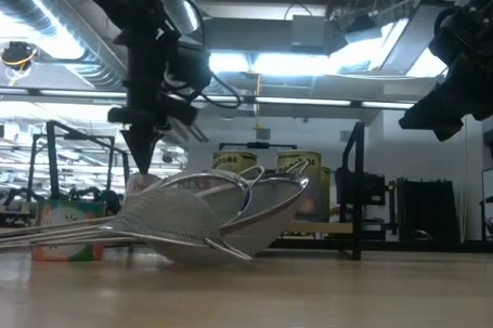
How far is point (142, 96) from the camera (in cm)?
55.1
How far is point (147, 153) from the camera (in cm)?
57.7
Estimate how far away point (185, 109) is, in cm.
56.6
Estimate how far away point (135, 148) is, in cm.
57.2
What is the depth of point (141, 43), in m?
0.541
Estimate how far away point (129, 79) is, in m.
0.553
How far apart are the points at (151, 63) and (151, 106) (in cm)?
6.6
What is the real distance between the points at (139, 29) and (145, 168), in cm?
21.9
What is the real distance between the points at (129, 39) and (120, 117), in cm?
13.5
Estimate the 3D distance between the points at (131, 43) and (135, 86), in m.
0.064
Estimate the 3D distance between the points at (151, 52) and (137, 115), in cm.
12.2
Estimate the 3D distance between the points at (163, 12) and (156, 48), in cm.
5.7
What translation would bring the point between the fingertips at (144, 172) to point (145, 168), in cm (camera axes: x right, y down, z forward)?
0.5, -0.7, -0.7
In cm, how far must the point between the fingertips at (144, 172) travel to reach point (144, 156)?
3.0
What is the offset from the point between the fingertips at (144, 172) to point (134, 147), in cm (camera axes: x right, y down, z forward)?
-0.7, -3.9, -2.3
